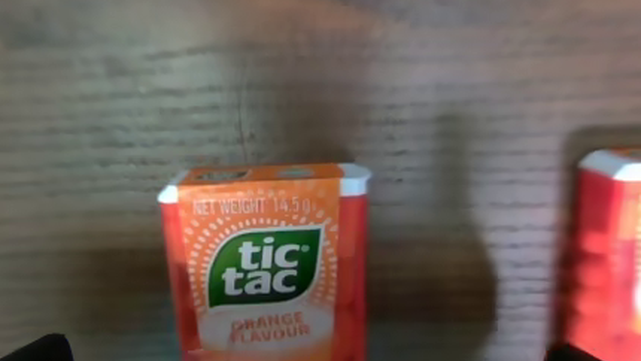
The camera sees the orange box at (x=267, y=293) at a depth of 0.089 m.
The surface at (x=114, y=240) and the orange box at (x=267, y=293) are 0.038 m apart.
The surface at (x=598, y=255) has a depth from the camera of 0.103 m.
